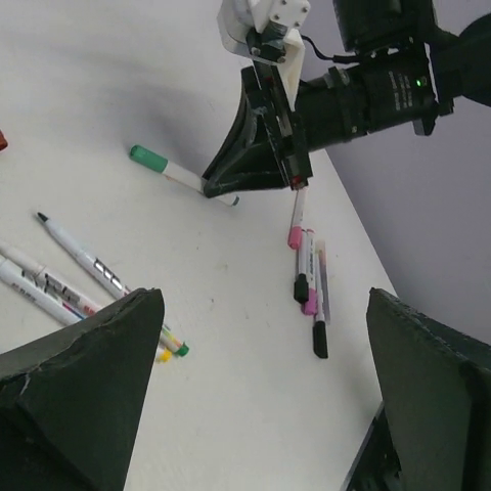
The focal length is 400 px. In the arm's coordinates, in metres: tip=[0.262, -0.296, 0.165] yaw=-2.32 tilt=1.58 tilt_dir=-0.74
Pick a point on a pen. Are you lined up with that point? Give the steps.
Pen: pixel (295, 239)
Spot straight below the gripper: (69, 391)
Offset right in the image ≈ 0.197 m
Offset up in the image ≈ 0.238 m
Image right, in the arm's axes = (cos(yaw), sin(yaw)) = (cos(-2.32), sin(-2.32)) = (-0.681, -0.732)
Image up, in the arm's axes = (-sin(yaw), cos(yaw)) = (0.732, -0.681)
Move = offset right × image right + offset up × image up = 0.197 × (-0.681, -0.732) + 0.238 × (0.732, -0.681) = (0.040, -0.306) m
Goal = tip + move = (0.262, -0.296) + (0.040, -0.306) = (0.302, -0.602) m
Distance to move = √(0.040² + (-0.306)²) = 0.309 m
Lined up (within 0.02 m)? 0.309 ≥ 0.02, so no
